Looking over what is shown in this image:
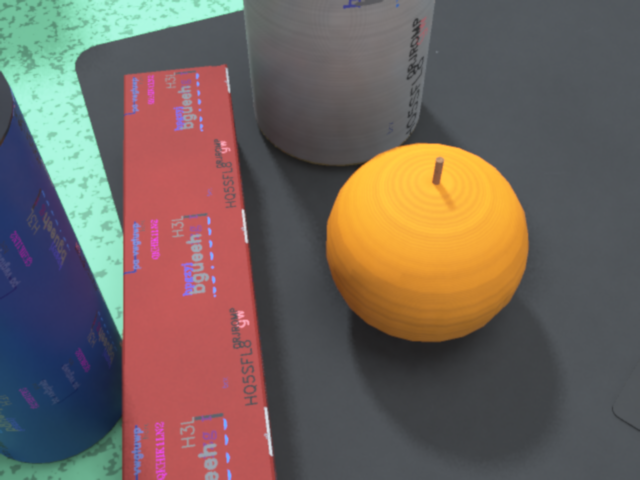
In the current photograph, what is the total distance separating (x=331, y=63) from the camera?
0.273m

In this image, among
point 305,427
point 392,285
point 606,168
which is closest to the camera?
point 392,285

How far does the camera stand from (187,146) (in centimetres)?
27.1

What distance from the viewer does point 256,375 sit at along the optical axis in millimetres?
217

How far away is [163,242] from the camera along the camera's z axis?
0.246m

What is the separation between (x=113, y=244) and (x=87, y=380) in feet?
0.290

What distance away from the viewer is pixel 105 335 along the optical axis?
227mm

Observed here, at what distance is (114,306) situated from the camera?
0.931ft

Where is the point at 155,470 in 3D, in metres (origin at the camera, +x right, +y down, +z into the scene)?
(-0.044, 0.061, 0.201)

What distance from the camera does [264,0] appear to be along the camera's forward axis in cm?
26.5

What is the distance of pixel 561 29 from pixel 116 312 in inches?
9.97

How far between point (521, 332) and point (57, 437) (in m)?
0.161

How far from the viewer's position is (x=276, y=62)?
284mm

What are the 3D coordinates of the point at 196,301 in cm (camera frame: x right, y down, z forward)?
(-3.8, 1.9, 23.2)

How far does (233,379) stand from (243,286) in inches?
1.24

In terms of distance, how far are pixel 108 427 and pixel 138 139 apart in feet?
0.331

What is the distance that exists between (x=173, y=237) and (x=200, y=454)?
0.244 feet

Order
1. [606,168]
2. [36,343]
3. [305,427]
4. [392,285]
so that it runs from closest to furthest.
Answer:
1. [36,343]
2. [392,285]
3. [305,427]
4. [606,168]

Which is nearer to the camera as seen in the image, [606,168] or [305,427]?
[305,427]

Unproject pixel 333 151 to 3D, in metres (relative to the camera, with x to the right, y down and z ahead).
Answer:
(0.006, -0.036, 0.310)

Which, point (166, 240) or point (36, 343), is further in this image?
point (166, 240)

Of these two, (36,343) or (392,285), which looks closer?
(36,343)

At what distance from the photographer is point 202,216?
25.2cm
